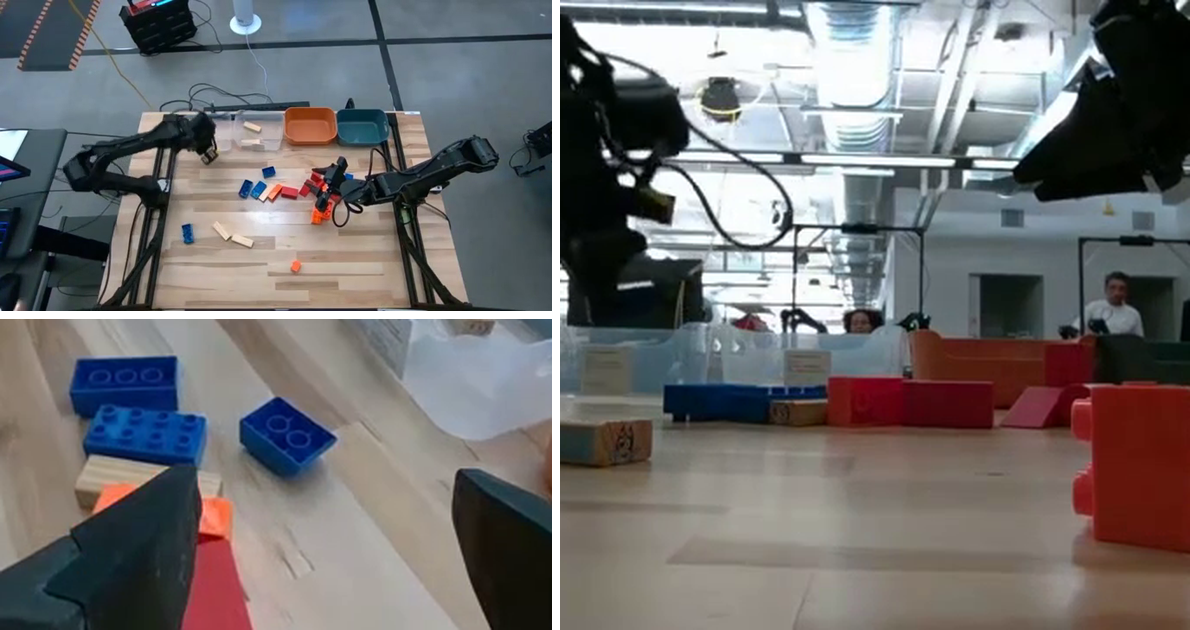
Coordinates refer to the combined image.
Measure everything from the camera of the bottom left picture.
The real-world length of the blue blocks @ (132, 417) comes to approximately 2.7 inches.
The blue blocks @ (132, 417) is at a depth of 13.1 inches.
